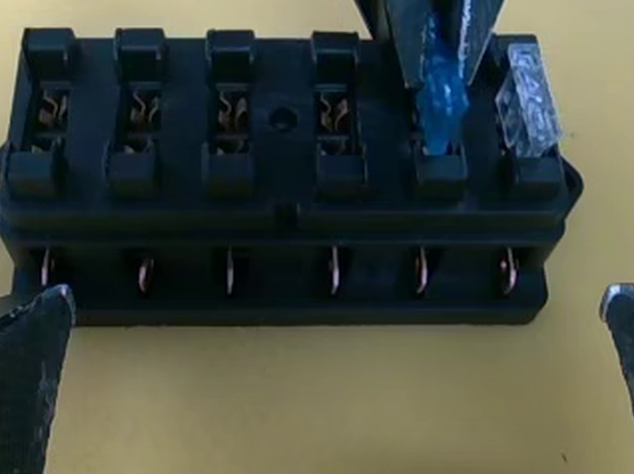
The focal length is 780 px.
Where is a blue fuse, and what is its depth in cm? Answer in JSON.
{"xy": [445, 96], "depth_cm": 10.9}
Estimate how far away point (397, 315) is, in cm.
12.8
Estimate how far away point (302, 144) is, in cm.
11.9
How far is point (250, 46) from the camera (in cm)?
12.2
